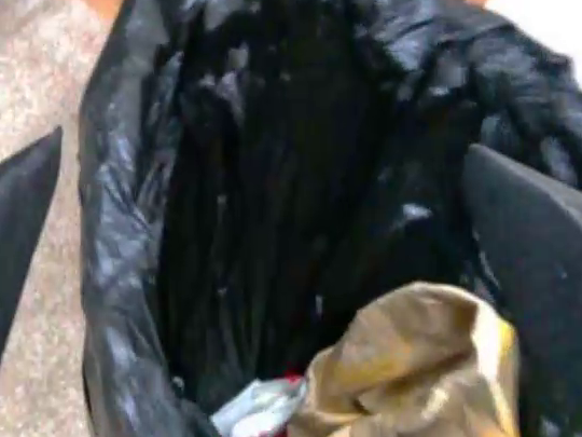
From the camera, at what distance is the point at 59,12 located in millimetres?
560

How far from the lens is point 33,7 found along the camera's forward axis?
55.1 cm

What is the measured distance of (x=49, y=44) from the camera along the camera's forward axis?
21.06 inches

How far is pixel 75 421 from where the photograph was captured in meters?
0.39

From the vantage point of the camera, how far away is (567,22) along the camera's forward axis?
67.8 centimetres

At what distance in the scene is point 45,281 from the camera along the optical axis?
430 mm

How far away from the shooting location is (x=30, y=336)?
0.41m

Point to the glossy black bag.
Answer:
[265,131]

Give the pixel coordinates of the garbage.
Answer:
(395, 410)
